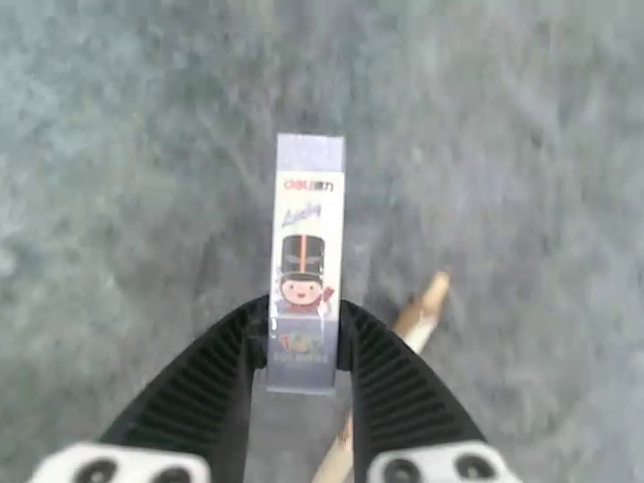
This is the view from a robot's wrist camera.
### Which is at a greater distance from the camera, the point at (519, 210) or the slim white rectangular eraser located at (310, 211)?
the point at (519, 210)

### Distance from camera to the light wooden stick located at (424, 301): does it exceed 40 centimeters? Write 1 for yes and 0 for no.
0

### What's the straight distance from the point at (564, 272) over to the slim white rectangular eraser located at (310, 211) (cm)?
around 10.9 centimeters

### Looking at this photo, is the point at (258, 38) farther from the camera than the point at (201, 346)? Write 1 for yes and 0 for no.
1

